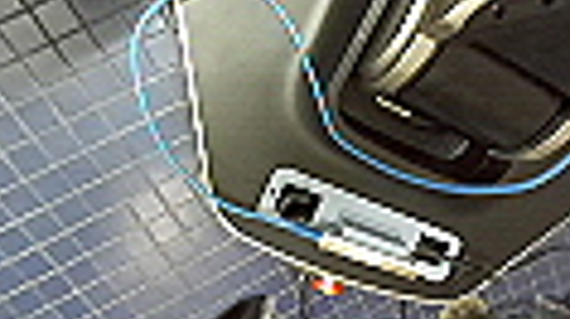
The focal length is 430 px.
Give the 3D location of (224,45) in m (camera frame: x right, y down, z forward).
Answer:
(-0.050, -0.095, 0.367)

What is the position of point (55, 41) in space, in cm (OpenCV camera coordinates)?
(-33.3, -17.3, 66.1)

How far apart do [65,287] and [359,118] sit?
63.3 centimetres

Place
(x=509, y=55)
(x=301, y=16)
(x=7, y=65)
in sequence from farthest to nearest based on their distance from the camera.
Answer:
(x=7, y=65) > (x=301, y=16) > (x=509, y=55)

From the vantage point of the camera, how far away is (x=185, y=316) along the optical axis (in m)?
0.85

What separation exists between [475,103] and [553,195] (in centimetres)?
21.8

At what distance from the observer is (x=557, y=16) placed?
0.777 feet

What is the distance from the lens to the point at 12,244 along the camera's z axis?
757 mm

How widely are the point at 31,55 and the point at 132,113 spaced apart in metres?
0.16

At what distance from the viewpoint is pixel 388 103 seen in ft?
1.47

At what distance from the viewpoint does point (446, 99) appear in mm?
335

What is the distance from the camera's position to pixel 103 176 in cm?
74.0

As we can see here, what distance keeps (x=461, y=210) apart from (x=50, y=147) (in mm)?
616

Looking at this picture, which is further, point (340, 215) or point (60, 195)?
point (60, 195)

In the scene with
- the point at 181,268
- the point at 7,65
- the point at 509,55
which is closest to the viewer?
the point at 509,55

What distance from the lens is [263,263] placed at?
0.84 metres

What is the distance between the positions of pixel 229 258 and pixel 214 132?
0.49 meters

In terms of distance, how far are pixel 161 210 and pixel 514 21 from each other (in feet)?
2.14

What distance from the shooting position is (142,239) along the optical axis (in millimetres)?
788

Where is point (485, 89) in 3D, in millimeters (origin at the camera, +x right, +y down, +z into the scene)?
(157, -55, 324)

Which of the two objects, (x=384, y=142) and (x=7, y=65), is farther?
(x=7, y=65)

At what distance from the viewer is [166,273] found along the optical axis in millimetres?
817

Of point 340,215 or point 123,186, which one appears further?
point 123,186
